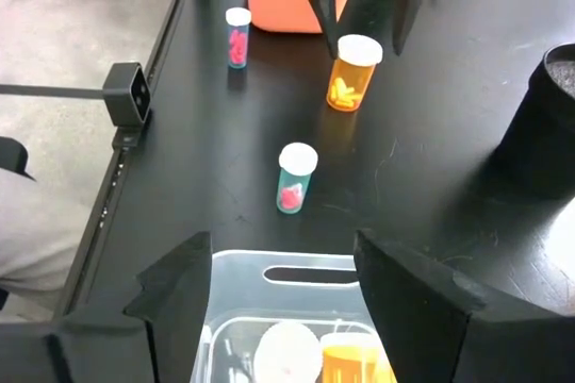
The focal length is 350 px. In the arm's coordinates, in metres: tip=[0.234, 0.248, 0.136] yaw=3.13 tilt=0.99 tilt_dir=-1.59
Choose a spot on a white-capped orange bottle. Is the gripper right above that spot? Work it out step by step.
White-capped orange bottle: at (355, 72)
Going straight down, the gripper lands at: (277, 316)
Gap right in the picture ≈ 0.085 m
Gap up in the picture ≈ 0.244 m
Picture right, in the arm's axes = (cos(yaw), sin(yaw)) = (cos(3.13), sin(3.13)) = (-1.000, 0.012)
Picture up, in the arm's axes = (-sin(yaw), cos(yaw)) = (-0.012, -1.000)
Move = gap right · picture right + gap up · picture up = 0.085 · (-1.000, 0.012) + 0.244 · (-0.012, -1.000) = (-0.088, -0.243) m
New position = tip + move = (0.234, 0.248) + (-0.088, -0.243) = (0.146, 0.005) m
Distance to move = √((-0.088)² + (-0.243)²) = 0.258 m
Lined up (within 0.02 m)? 0.258 ≥ 0.02, so no
